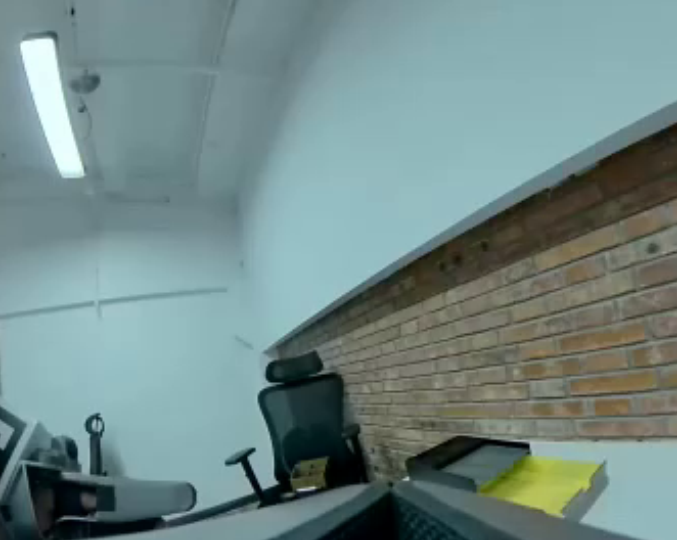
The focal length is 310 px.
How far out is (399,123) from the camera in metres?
1.013

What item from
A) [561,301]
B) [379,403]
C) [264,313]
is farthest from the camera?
[264,313]

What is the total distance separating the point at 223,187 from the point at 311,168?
181.8cm

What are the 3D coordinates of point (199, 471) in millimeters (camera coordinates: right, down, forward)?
(-1244, 1623, 2225)

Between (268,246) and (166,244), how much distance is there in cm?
127.2

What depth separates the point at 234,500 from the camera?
220.4 centimetres

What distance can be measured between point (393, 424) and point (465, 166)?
113.7 cm

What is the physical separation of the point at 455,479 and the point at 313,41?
2.045m

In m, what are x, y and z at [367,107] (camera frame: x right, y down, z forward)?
(0.094, -0.641, 1.176)

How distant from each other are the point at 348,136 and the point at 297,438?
5.070 ft

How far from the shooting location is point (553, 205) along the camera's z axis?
2.248 ft

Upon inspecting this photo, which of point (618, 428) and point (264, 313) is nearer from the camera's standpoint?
point (618, 428)

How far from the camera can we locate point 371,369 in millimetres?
1456

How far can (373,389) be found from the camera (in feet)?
4.729

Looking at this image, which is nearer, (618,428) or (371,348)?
(618,428)

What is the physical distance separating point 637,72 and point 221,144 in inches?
106.32

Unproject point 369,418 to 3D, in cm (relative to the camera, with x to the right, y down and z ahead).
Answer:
(14.3, 77.3, 149.0)

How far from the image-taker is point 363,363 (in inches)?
59.76

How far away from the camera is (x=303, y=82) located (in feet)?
5.586

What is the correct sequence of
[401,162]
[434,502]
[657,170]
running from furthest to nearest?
[401,162] > [657,170] > [434,502]

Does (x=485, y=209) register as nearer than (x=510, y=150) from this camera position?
No

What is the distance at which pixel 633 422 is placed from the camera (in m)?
0.459

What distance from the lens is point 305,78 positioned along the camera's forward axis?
168.4 centimetres
